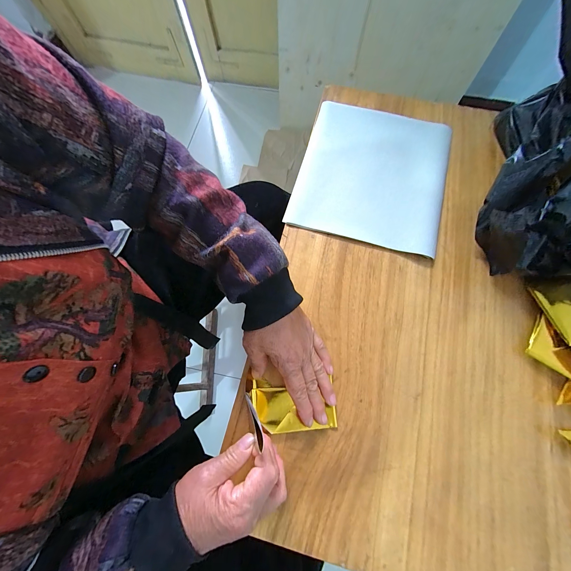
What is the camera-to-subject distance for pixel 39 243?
172 millimetres

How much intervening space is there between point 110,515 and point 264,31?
1.253 metres

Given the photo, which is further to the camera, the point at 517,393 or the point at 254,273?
the point at 517,393

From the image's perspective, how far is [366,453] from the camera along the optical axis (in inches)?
11.26

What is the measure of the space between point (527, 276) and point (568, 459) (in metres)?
0.218

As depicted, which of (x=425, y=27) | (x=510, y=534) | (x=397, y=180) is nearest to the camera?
(x=510, y=534)

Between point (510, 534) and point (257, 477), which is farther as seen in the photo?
point (510, 534)

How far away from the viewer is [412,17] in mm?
693

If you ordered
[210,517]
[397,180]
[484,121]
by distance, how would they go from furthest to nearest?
[484,121] → [397,180] → [210,517]

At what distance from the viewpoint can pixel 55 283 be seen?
0.174 metres

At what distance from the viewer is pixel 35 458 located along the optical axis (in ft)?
0.546

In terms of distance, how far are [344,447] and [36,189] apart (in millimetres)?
364

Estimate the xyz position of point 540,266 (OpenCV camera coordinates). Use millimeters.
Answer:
(343, -26, 335)

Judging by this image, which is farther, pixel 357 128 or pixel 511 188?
pixel 357 128

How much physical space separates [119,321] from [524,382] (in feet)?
1.510

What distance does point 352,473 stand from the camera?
28.0 centimetres

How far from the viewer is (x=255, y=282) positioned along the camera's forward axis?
248mm

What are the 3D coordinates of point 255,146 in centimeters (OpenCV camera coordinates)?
(-12.0, -56.2, 100.6)

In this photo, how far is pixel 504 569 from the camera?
253mm

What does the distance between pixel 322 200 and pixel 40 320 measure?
1.139ft

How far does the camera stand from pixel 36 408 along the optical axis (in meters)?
0.170

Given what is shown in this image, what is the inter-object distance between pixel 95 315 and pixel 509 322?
468mm

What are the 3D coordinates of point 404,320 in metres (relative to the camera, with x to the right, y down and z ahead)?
(0.158, 0.046, 0.331)
